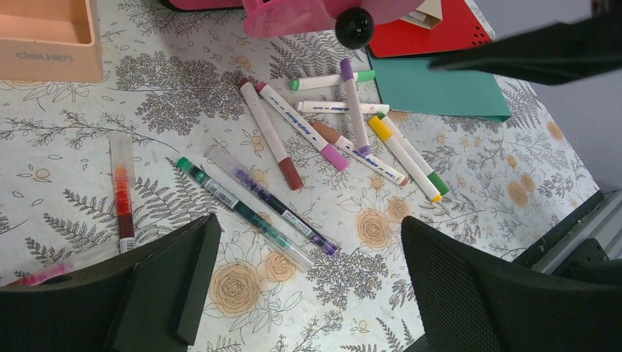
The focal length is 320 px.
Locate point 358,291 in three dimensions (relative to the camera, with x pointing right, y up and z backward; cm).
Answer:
(4.1, -10.2, -28.5)

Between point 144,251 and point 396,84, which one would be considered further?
point 396,84

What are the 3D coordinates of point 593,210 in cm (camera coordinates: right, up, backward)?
(46.6, -5.1, -51.8)

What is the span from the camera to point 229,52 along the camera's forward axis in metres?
0.33

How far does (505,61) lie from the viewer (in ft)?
0.52

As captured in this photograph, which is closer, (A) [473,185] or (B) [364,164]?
(B) [364,164]

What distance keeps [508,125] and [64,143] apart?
0.57 meters

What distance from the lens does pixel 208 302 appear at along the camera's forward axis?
23.2 centimetres

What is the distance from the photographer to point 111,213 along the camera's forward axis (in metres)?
0.23

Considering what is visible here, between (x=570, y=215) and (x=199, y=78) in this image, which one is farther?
(x=570, y=215)

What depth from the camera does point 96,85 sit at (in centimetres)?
25.9

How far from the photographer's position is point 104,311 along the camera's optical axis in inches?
2.69

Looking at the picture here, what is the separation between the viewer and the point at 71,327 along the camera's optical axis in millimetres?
59

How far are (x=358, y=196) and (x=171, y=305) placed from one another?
246mm

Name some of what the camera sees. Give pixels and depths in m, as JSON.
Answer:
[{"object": "green pen", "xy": [242, 209], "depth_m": 0.262}, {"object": "red folder", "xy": [433, 37], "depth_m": 0.464}, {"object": "red pen", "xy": [122, 194], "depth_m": 0.228}, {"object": "purple pen", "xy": [275, 202], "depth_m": 0.277}, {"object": "teal folder", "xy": [440, 92], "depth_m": 0.446}]

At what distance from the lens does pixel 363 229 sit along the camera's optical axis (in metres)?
0.31

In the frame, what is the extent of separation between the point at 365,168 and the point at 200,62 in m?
0.20

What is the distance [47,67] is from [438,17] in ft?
1.51
